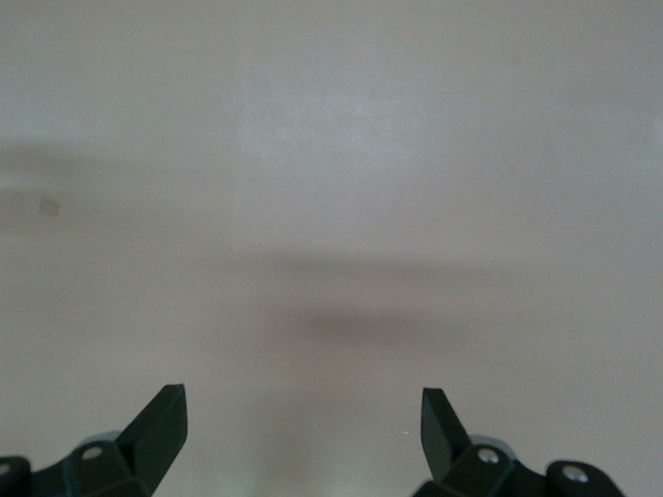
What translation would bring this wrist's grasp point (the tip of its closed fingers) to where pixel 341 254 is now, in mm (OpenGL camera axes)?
(21, 54, -406)

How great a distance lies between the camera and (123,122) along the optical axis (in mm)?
555

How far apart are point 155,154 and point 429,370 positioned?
1.643ft

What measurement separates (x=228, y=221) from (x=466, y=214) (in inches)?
13.12

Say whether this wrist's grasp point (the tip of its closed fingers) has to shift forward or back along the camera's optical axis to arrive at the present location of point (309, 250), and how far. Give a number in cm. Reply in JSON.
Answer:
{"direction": "forward", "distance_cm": 40.7}

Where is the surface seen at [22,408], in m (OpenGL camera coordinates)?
(-0.497, -0.253, -0.634)

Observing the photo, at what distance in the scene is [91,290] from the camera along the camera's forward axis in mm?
597

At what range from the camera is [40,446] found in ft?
2.112

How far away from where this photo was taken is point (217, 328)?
0.596 meters

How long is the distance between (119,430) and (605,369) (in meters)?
0.747

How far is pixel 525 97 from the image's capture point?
52.4cm

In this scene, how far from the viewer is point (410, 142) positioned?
0.540 m

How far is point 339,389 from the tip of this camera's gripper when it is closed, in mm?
465

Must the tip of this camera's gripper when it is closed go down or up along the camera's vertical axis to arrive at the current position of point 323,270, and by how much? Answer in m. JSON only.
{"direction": "up", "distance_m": 0.030}

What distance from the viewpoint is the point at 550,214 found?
1.793 ft

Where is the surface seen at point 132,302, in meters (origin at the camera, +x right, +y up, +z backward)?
(-0.303, -0.079, -0.597)

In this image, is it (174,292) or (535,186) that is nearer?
(535,186)

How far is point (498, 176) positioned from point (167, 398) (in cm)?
51.5

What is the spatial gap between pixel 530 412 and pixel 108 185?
27.68 inches

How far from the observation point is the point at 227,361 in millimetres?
604

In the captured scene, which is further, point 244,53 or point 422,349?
point 422,349

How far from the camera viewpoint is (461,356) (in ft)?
1.920

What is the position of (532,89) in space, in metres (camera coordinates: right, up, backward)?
(0.261, 0.211, -0.522)

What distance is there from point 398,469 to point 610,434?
0.321m

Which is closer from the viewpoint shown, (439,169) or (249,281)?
(439,169)
